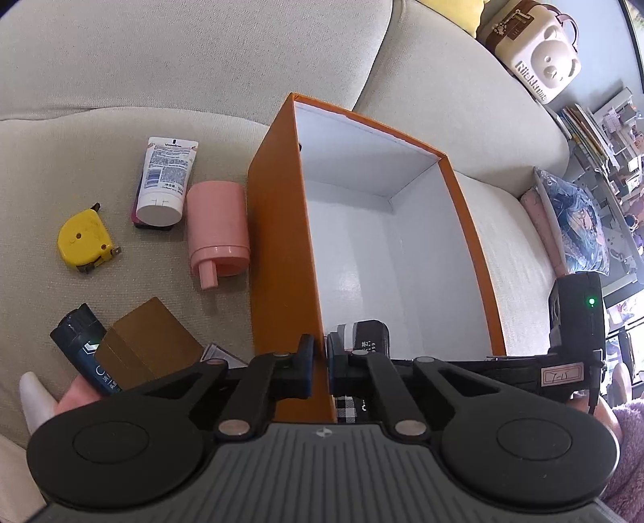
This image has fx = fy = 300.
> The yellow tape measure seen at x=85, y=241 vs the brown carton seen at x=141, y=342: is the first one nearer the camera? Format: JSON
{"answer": false}
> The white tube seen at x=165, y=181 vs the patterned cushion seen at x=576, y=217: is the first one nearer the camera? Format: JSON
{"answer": true}
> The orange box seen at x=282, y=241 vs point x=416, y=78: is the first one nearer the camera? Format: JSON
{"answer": true}
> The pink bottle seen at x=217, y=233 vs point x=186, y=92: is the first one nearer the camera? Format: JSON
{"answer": true}
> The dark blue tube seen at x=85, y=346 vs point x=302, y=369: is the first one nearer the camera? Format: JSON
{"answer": false}
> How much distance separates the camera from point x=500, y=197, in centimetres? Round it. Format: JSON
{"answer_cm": 68}
